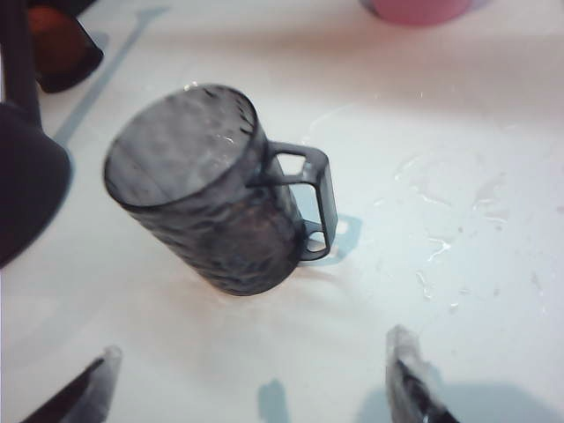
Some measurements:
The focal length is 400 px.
Measured in 3D, the distance from point (x=389, y=349) to point (x=440, y=25) is 0.269 m.
Point (x=218, y=92) lies at roughly 0.196 m from the camera.
The depth of point (x=520, y=270) is 0.199 m.
As far as I can tell, point (x=389, y=349) is 0.195 m from the camera.
In the depth comparison of point (x=285, y=127) and point (x=442, y=262), the closer one is point (x=442, y=262).
